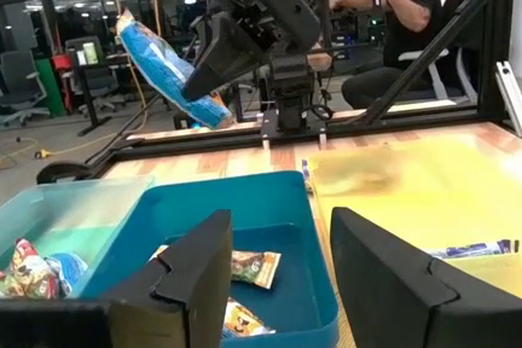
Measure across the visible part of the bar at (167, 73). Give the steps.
Actual size: about 3.5 cm
Edges: (154, 89), (181, 59)
Apparent size = sqrt((181 - 154)^2 + (89 - 59)^2) = 40 px
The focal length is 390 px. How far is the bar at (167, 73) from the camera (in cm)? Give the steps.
Depth = focal length * actual size / apparent size = 390 * 3.5 / 40 = 34.1 cm
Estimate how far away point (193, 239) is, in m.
0.084
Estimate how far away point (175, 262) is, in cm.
7.2
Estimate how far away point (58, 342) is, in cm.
3.5
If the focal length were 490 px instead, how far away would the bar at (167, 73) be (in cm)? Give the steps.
Depth = focal length * actual size / apparent size = 490 * 3.5 / 40 = 42.9 cm
